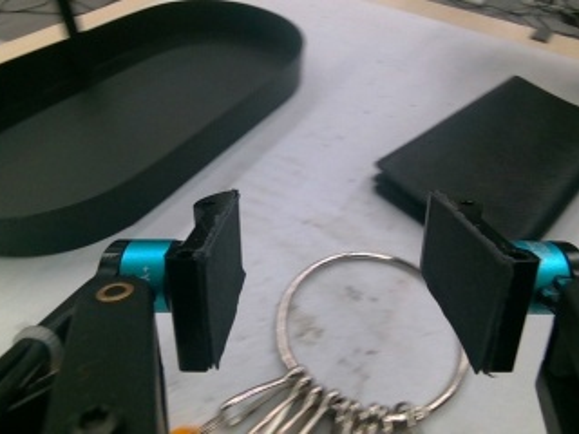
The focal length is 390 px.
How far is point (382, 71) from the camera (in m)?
0.355
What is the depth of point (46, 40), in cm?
38.2
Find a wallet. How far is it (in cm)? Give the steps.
Position in the image: (511, 156)
Edge pixels: (449, 115), (562, 209)
Span in the image = sqrt((562 - 449)^2 + (209 - 115)^2) = 147 px
Physical span: about 9.6 cm
Depth = focal length * physical span / span in the image = 390 * 9.6 / 147 = 25.5 cm
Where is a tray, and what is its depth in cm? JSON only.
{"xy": [67, 136], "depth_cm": 26.4}
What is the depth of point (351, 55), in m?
0.371
